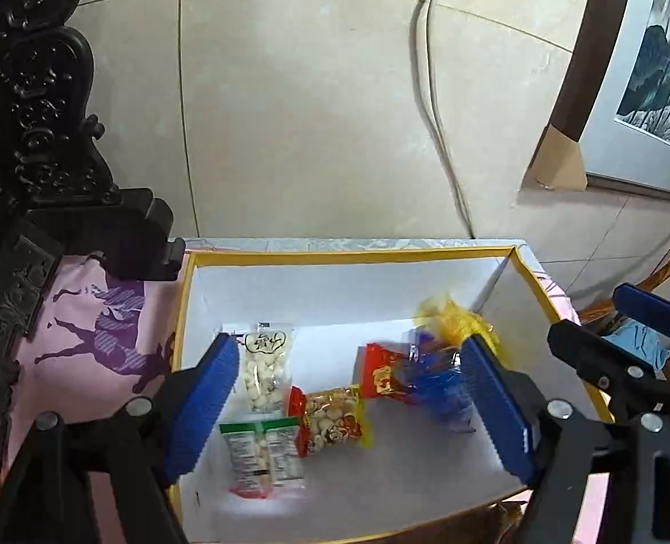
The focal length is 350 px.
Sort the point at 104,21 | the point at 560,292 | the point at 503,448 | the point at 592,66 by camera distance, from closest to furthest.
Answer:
the point at 503,448, the point at 104,21, the point at 592,66, the point at 560,292

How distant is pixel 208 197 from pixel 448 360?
34.5cm

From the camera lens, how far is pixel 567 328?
127 millimetres

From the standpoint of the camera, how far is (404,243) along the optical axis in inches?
20.33

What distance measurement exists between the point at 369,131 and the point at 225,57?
0.614 feet

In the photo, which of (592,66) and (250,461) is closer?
(250,461)

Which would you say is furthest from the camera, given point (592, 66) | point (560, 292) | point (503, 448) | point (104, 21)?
point (560, 292)

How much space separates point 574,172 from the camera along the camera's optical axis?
0.398m

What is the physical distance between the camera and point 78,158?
0.270 m

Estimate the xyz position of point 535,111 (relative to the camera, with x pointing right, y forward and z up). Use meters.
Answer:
(0.270, 0.381, 0.212)

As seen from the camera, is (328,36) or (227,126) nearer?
(328,36)

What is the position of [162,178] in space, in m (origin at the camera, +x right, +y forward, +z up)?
(-0.219, 0.395, 0.114)

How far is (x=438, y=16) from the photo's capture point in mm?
288

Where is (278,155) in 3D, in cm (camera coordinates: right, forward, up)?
(-6.8, 39.7, 13.7)

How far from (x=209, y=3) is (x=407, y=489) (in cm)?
49.6

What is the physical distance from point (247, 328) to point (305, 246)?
0.176 meters

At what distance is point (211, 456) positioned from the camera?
267 mm

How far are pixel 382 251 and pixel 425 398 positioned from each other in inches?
5.59

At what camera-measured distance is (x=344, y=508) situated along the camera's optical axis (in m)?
0.255

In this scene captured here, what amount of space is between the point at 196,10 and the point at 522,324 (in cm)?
46.4

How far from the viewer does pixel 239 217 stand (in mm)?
458

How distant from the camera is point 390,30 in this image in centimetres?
29.8

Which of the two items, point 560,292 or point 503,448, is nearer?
point 503,448
